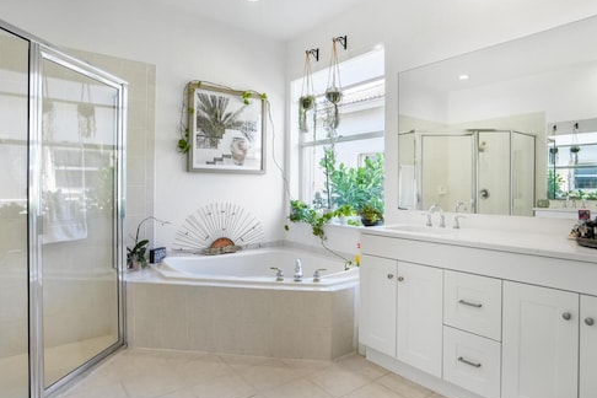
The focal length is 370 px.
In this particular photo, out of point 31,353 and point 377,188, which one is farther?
point 377,188

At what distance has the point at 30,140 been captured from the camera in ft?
6.52

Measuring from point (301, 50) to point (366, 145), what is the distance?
1.16 metres

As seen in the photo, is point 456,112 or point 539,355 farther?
point 456,112

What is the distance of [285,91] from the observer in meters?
3.84

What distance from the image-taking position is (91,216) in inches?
99.7

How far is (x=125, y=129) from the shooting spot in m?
2.74

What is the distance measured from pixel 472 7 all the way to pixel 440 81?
474 mm

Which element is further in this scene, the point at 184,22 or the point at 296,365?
the point at 184,22

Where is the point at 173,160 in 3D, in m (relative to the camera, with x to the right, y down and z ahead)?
(-1.09, -0.35, 3.25)

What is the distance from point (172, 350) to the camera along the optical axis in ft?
8.38

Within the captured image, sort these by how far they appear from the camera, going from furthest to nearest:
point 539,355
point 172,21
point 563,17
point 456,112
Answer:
point 172,21, point 456,112, point 563,17, point 539,355

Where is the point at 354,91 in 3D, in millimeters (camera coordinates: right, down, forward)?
(529, -1012, 3378)

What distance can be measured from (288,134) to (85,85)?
1.89m

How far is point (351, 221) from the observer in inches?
126

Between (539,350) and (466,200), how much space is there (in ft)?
3.26

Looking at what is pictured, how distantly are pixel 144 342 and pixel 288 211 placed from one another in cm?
179

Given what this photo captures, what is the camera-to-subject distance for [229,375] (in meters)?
2.24

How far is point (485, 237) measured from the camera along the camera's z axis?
1.87 m

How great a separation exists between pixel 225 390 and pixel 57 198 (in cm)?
150

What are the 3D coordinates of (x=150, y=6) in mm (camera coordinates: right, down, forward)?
(-1236, -1617, 3068)

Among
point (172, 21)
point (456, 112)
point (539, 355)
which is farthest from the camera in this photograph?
point (172, 21)

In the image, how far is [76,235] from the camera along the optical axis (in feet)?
7.96
